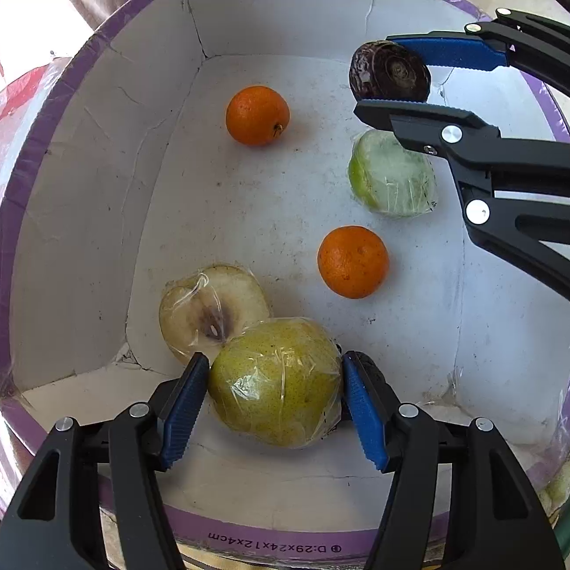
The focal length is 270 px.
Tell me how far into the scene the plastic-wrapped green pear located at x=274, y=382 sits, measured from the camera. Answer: 3.8 in.
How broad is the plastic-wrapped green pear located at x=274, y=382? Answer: 2.2 in.
